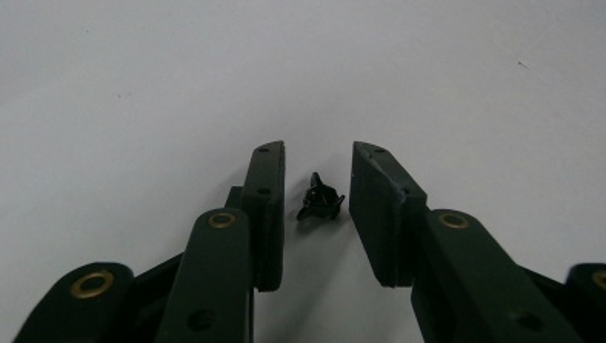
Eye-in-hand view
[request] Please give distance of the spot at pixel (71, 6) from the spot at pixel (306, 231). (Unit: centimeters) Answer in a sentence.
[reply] Measured point to point, the spot at pixel (71, 6) and the spot at pixel (306, 231) are 14.4 cm apart.
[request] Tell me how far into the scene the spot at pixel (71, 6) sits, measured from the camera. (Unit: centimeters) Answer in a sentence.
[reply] The distance from the camera to the spot at pixel (71, 6) is 14.5 cm.
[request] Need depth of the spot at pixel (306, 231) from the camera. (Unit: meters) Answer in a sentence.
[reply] Measured from the camera, the spot at pixel (306, 231) is 0.111 m away.
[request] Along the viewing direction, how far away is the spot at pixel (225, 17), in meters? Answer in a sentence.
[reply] Along the camera's viewing axis, the spot at pixel (225, 17) is 0.150 m out.
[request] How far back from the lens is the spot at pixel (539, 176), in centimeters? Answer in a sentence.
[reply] The spot at pixel (539, 176) lies at roughly 12.9 cm from the camera.
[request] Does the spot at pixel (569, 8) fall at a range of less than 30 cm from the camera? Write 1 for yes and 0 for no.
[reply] 1
